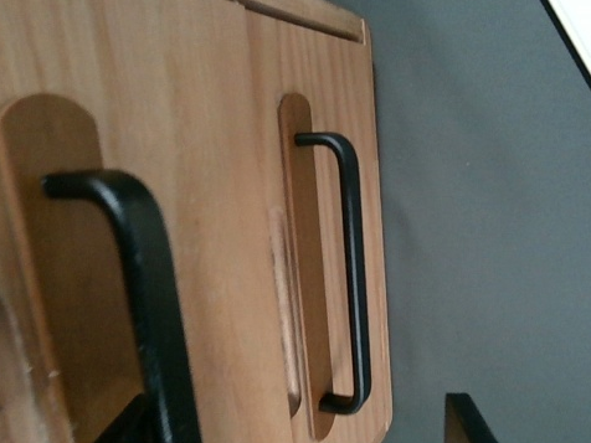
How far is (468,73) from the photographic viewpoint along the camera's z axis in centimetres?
34.1

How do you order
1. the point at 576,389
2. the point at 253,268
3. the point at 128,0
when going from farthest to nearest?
1. the point at 576,389
2. the point at 253,268
3. the point at 128,0

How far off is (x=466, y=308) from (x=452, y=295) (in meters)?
0.015

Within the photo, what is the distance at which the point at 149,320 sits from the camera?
0.414 ft

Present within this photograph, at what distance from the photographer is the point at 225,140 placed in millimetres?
213

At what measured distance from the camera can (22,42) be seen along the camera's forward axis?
134 mm

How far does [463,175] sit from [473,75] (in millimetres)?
73

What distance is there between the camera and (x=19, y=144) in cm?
12.9

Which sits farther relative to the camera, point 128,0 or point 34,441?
point 128,0

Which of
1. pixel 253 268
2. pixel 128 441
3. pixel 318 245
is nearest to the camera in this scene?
pixel 128 441

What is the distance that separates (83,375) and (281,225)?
0.133 meters

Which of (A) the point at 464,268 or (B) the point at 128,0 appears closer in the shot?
(B) the point at 128,0

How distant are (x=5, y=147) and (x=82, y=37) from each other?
0.147 ft

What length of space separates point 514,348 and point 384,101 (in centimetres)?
22.2

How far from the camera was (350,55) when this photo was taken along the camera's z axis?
33.9 cm

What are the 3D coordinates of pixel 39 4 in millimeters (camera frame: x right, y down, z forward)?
(-71, -60, 138)

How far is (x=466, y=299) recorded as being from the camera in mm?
377

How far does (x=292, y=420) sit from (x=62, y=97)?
0.677ft

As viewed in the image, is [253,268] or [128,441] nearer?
[128,441]

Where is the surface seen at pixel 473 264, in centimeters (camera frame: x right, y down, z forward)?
(14.1, 3.4, 36.8)

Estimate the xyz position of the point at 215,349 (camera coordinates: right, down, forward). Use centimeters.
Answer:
(-3.4, 5.5, 20.7)

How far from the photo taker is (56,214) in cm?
13.7

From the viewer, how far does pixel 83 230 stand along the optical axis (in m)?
0.143
